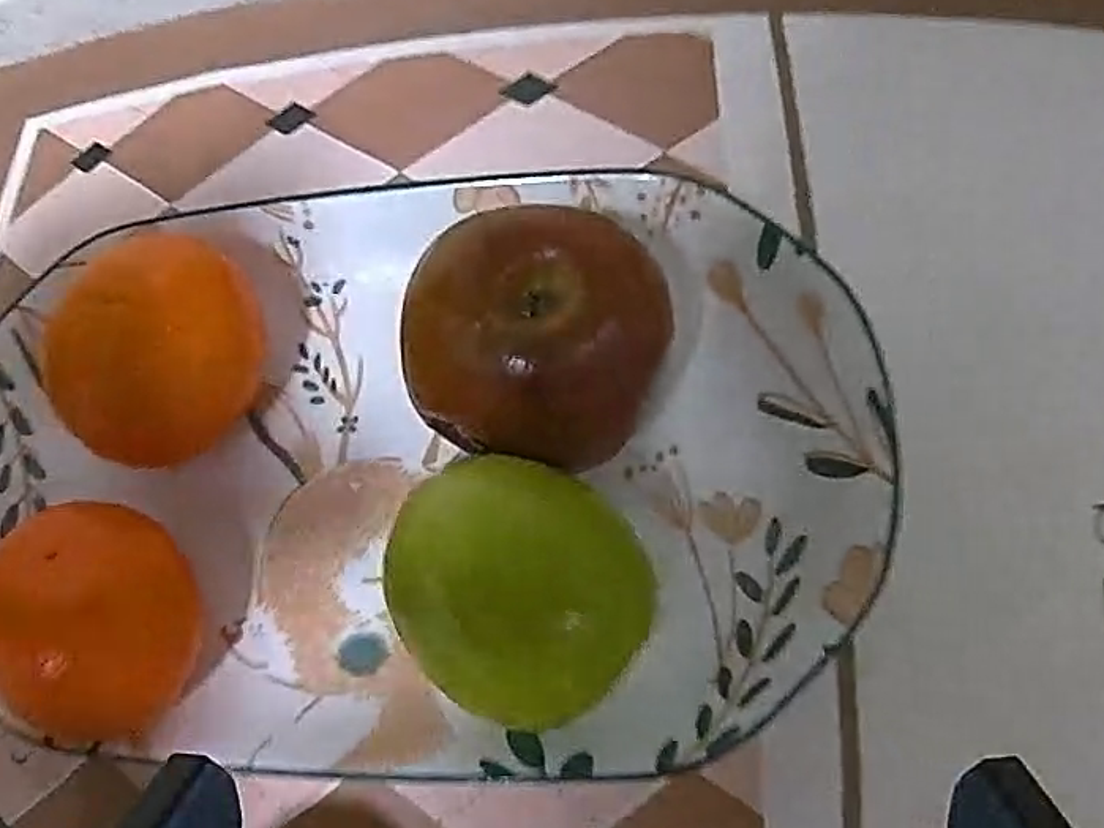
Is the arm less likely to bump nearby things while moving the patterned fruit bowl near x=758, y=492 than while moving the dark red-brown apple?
no
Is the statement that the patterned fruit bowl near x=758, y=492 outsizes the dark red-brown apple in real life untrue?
no
